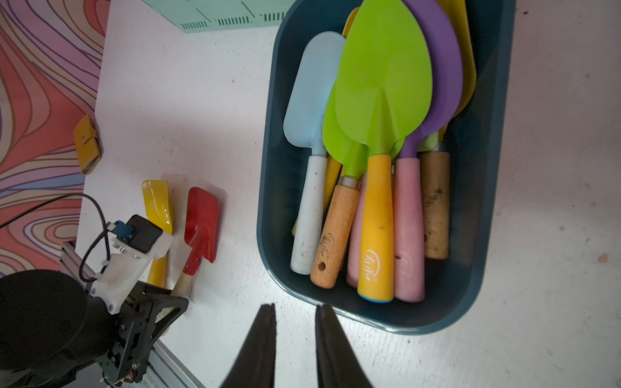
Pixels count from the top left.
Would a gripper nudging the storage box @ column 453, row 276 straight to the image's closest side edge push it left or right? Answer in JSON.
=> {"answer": "right"}
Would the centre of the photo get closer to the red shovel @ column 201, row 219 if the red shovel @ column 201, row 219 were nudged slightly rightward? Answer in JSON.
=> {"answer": "yes"}
